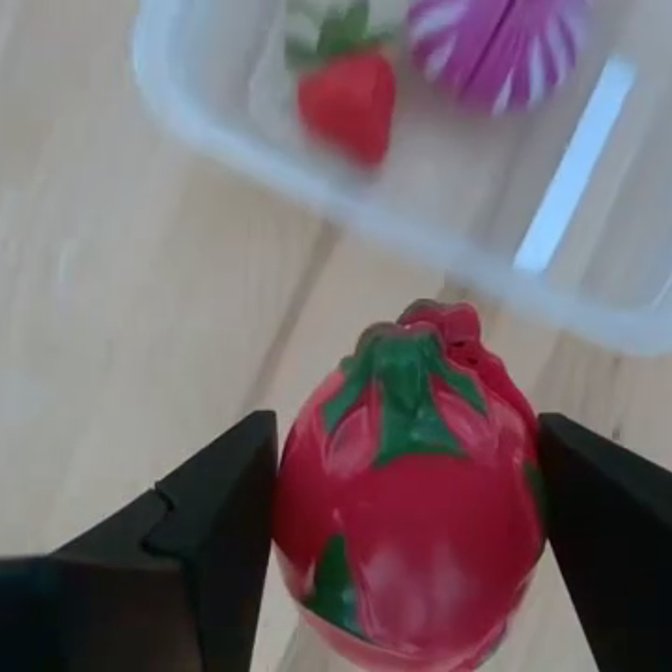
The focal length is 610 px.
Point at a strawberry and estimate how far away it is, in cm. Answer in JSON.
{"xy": [348, 81], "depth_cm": 18.3}
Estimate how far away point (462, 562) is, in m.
0.08
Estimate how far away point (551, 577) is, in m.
0.23
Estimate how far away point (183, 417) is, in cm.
20.7
